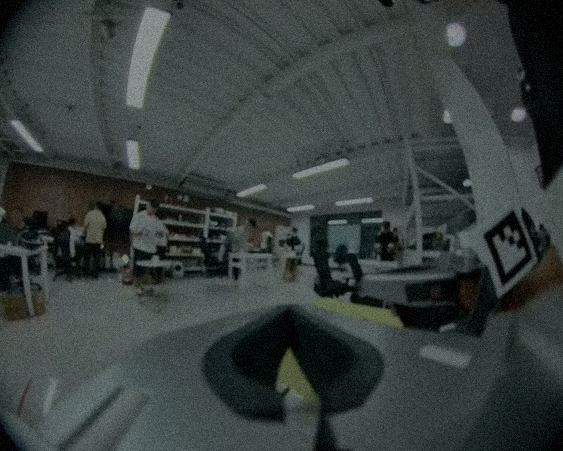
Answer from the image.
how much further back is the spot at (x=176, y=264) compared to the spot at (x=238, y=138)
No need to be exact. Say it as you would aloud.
eighty-four centimetres

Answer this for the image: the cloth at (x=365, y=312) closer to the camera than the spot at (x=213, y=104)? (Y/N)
Y

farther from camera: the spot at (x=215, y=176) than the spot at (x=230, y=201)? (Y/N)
N

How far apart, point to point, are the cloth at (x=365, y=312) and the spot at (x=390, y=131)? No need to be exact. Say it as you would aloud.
two hundred sixty-eight centimetres

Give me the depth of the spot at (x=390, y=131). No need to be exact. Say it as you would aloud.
one hundred ninety-two centimetres

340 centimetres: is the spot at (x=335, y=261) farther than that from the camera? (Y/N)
Y

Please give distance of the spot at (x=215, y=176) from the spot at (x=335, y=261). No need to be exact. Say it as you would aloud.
five hundred twenty-four centimetres

